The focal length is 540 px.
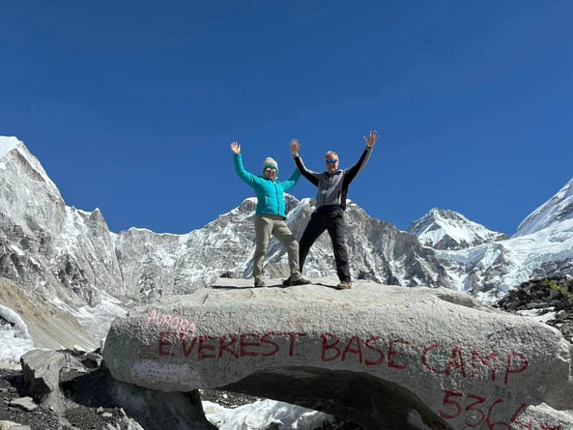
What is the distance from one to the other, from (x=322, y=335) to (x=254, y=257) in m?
2.40

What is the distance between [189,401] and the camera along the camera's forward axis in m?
9.27

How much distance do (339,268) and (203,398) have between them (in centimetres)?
719

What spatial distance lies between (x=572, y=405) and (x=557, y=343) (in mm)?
1163

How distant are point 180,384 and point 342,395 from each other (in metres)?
3.65

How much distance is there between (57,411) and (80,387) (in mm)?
730

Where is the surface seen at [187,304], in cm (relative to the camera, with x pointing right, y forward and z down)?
(-161, 889, 147)

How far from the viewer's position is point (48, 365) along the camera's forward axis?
28.6 feet

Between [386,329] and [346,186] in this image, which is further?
[346,186]

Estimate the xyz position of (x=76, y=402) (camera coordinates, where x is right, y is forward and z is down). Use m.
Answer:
(-3.27, 8.51, 2.93)

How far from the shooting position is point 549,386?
8266 millimetres

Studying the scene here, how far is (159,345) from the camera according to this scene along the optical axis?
8450 millimetres

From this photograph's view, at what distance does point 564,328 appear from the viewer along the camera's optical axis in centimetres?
1474

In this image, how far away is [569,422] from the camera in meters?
8.11

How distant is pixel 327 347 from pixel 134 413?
10.5ft

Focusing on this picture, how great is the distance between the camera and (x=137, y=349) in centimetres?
849

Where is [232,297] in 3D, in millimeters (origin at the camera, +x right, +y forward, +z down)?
(-921, 9233, 1401)

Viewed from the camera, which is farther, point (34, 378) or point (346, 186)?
point (346, 186)

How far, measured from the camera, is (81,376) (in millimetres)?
9154

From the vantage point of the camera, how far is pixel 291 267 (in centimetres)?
1034
